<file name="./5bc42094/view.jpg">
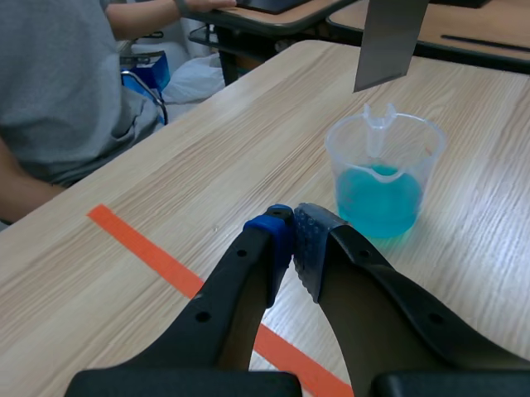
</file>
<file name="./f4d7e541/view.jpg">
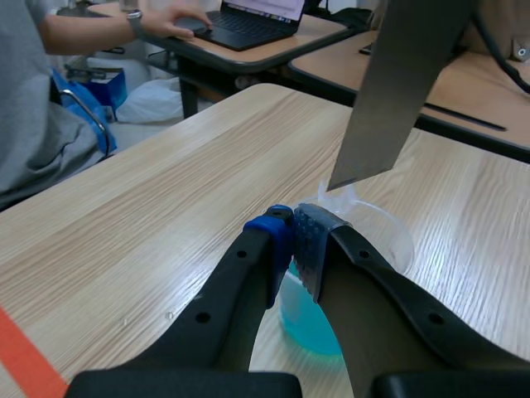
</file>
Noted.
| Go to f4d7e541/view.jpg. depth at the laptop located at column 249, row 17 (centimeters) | 95.3 |
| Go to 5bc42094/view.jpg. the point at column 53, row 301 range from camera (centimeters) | 29.1 |
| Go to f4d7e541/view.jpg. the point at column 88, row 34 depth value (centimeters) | 77.2 |
